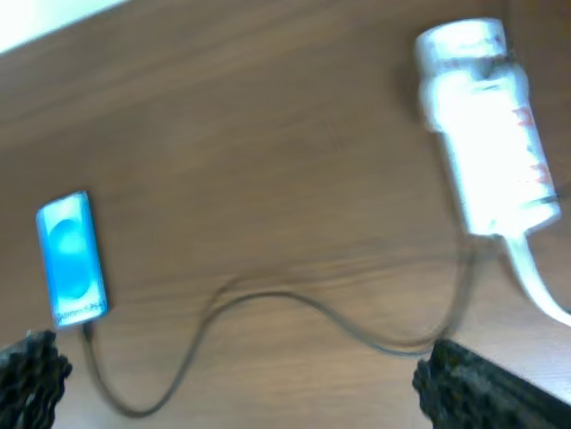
Which one's nearer, the spot at (506, 273) or the spot at (244, 94)?
=> The spot at (506, 273).
The spot at (466, 119) — depth? No need to be exact. Say it as you would aloud.
=> Thirty-six centimetres.
i need the depth for the spot at (534, 221)
No need to be exact. Say it as you would aloud.
=> Thirty-six centimetres.
